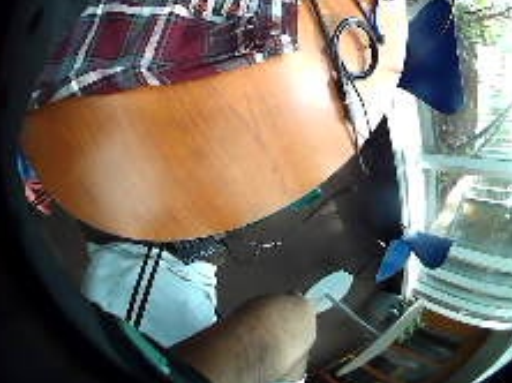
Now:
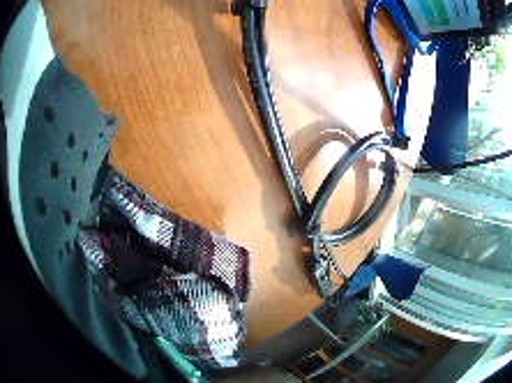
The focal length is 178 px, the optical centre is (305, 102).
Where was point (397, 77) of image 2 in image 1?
[371, 14]
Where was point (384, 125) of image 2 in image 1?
[365, 33]
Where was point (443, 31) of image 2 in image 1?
out of view
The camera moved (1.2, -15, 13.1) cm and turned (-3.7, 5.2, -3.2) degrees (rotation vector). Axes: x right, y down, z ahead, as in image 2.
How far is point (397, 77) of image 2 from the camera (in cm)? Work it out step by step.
Same point in image 1: (371, 14)
Lens distortion: too large to triangulate
Estimated depth ≈ 16.4 cm
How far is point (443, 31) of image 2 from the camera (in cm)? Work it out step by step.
Same point in image 1: out of view, so can't triangulate
Estimated depth ≈ 13.0 cm
